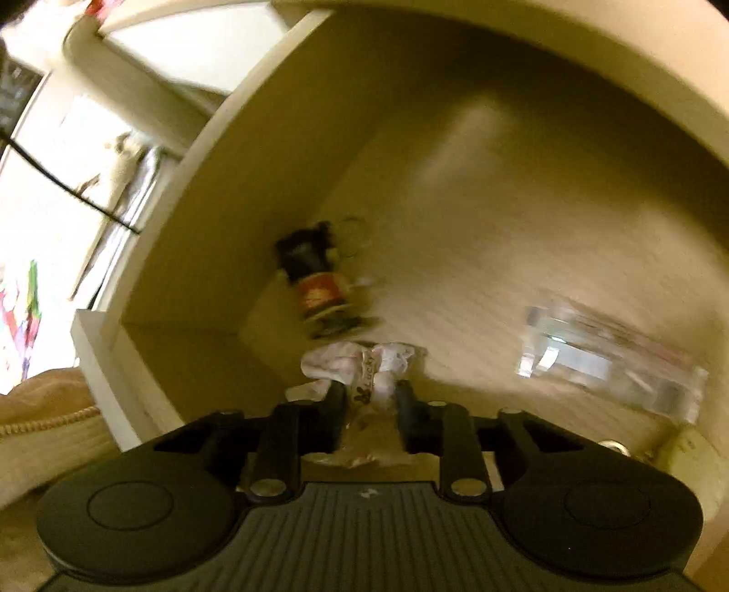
Distance of pixel (158,486) from the lens? Measure in inches. Roughly is fine.
Answer:
Pixel (158,486) sits about 2 inches away.
Distance of pixel (582,180) from the lens? Measure in inches. Roughly is fine.
Answer:
Pixel (582,180) sits about 6 inches away.
Distance of pixel (336,180) from the lens? Measure in inches. Roughly is fine.
Answer:
Pixel (336,180) sits about 7 inches away.
Distance of pixel (387,192) from the lens? Measure in inches. Roughly is fine.
Answer:
Pixel (387,192) sits about 7 inches away.
